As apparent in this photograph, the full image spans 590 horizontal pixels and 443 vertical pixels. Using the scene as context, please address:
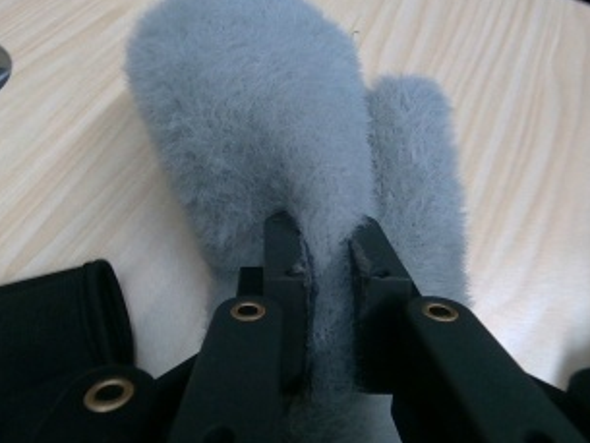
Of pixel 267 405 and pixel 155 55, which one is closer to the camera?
pixel 267 405

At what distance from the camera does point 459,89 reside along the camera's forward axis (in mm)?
220

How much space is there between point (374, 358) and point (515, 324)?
106 mm

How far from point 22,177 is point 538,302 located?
8.36 inches

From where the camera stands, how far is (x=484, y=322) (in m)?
0.161

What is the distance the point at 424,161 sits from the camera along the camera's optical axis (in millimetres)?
132

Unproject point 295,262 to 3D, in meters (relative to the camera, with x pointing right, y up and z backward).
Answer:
(0.000, -0.008, -0.086)

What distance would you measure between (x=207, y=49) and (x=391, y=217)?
7.0cm

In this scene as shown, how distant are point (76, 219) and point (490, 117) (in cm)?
19.7

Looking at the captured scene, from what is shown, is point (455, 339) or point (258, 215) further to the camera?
point (258, 215)

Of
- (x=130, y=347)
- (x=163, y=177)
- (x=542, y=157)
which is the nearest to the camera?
(x=130, y=347)

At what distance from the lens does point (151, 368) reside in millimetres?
138

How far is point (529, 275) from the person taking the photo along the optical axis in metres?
0.173

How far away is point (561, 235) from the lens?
7.24 inches

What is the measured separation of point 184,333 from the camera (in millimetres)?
145

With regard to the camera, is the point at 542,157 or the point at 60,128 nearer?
the point at 60,128

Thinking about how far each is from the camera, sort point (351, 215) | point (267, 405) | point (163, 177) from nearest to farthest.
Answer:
point (267, 405), point (351, 215), point (163, 177)

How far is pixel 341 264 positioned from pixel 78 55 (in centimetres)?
18.3

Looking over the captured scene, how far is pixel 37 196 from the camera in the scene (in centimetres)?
16.2

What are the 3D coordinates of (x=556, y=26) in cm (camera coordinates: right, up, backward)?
(15.5, 11.7, -25.3)

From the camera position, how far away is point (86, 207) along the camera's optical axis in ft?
0.534

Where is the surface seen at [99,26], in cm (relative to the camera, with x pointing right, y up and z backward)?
(-10.1, 10.1, -21.1)

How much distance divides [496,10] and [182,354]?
260 mm
